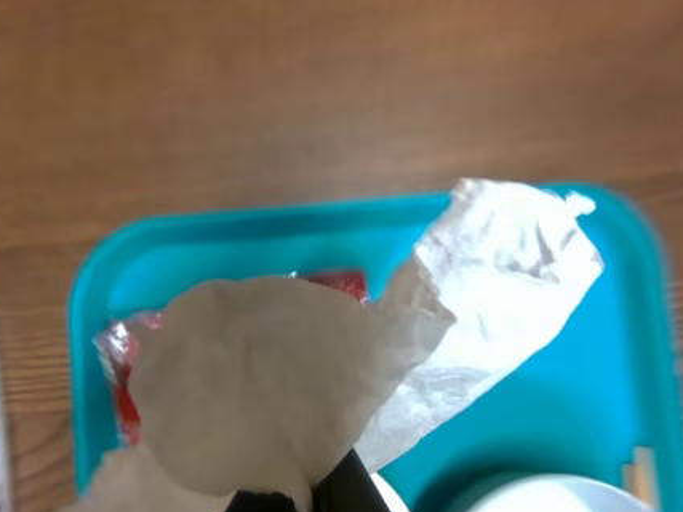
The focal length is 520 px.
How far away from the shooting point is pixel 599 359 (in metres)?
0.29

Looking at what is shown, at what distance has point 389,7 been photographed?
0.987 ft

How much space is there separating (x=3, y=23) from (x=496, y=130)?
0.928 ft

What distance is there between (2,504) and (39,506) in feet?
0.06

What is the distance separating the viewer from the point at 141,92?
28.2 cm

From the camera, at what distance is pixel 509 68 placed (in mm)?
304

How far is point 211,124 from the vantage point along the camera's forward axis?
0.933 ft

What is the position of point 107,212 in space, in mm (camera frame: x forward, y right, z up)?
(274, -127, 24)

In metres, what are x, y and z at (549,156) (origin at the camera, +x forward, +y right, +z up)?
(0.302, 0.117, 0.057)

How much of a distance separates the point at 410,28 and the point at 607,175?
0.14 m

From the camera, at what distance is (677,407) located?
28.2cm

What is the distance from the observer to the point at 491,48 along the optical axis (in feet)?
1.00

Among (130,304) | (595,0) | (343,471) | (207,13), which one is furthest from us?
(595,0)

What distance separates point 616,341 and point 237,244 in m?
0.21

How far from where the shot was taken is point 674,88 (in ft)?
1.03

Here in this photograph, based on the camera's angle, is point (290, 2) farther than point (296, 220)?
Yes

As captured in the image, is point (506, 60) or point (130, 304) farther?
point (506, 60)

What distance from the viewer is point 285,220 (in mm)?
271

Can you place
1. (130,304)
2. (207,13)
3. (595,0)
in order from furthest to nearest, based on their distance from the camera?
1. (595,0)
2. (207,13)
3. (130,304)

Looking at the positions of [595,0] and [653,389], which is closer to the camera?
[653,389]

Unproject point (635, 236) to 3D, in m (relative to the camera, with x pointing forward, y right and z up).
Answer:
(0.283, 0.155, 0.011)

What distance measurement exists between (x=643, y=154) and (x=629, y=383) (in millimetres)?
130

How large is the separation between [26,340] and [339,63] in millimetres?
228
